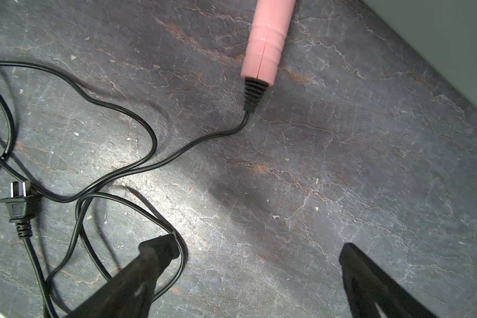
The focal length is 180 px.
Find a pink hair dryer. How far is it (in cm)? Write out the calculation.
Position in the image: (274, 11)
Endpoints: (246, 50), (280, 57)
Span in the image = √((280 − 246)² + (57 − 50)²) = 35 px
Real span ≈ 3.2 cm
Distance from the camera = focal length × real span ÷ span in the image = 180 × 3.2 ÷ 35 = 16.5 cm
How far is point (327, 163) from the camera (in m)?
0.205
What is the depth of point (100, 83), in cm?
19.8
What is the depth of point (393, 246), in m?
0.213
